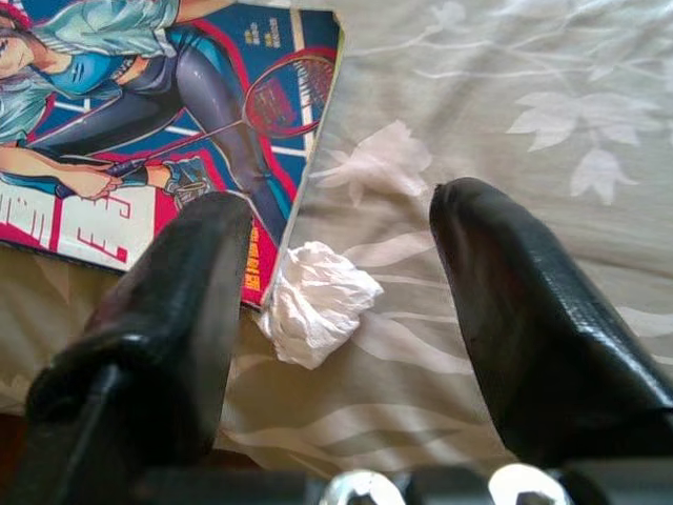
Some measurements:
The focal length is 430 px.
What's the z-distance of the crumpled white tissue at (320, 303) from the camera? Give it in millimetres. Format: JSON
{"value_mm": 186}
Distance between the spot at (53, 323) and the crumpled white tissue at (320, 303) please
Give it in millimetres. Format: JSON
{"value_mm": 132}
How much farther from the viewer is the spot at (623, 19) than the spot at (291, 376)? Give it in millimetres. Format: JSON
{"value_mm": 54}
The spot at (276, 275) — depth? Give it in millimetres. Format: JSON
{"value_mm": 190}
how far away is the spot at (602, 183) from the camera in this shot
Give it in millimetres. Format: JSON
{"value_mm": 220}
Kindly provide the distance between the spot at (296, 376) and the spot at (602, 183). Give it in millimetres. Format: JSON
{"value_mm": 186}
Does the spot at (280, 396) sit beyond the 110 millimetres mark from the camera? Format: JSON
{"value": true}
Range to the spot at (53, 323)? Give it in millimetres. Format: JSON
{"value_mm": 205}
